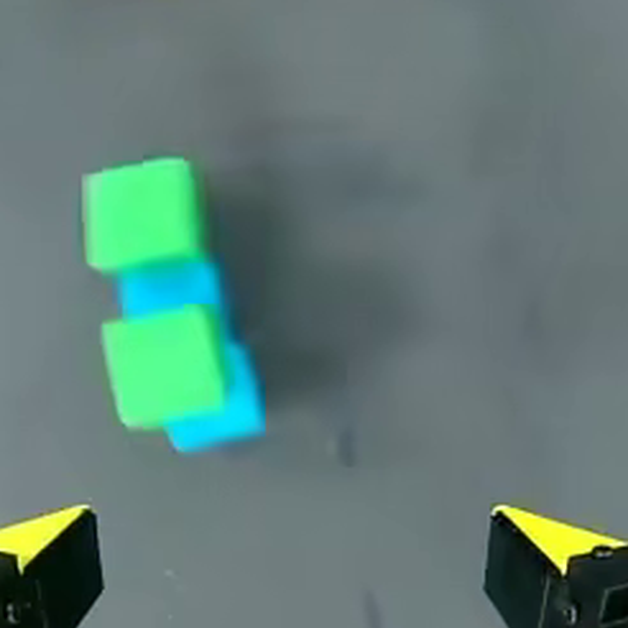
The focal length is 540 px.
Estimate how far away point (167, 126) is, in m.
0.207
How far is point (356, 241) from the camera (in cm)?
20.7
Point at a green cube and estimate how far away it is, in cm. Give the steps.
Pixel: (169, 376)
Endpoints: (157, 315), (176, 418)
Size in pixels = √((176 − 157)² + (418 − 315)²) = 105 px
Physical size ≈ 2.9 cm
Depth = focal length × physical size ÷ size in pixels = 540 × 2.9 ÷ 105 = 14.9 cm
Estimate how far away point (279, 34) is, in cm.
21.0
